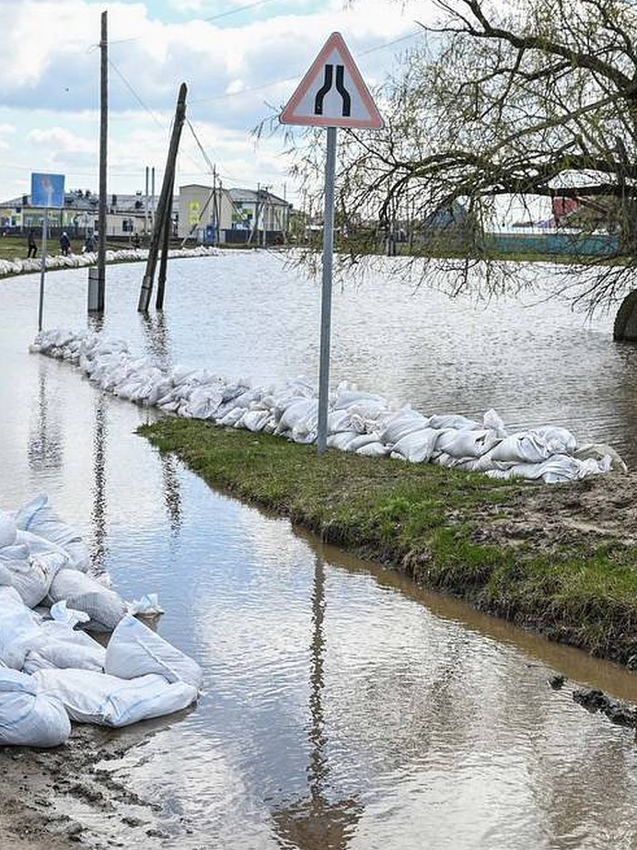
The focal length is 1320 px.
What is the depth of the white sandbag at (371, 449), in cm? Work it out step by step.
Edges: (352, 451), (390, 450)
True size ≈ 31.7 cm
Size in pixels = √((390 - 352)² + (451 - 450)²) = 38 px
Depth = focal length × true size / size in pixels = 1320 × 31.7 / 38 = 1101.2 cm
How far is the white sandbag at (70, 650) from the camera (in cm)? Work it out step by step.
Edges: (27, 652), (104, 656)
True size ≈ 33.8 cm
Size in pixels = √((104 - 27)² + (656 - 652)²) = 77 px
Depth = focal length × true size / size in pixels = 1320 × 33.8 / 77 = 579.4 cm
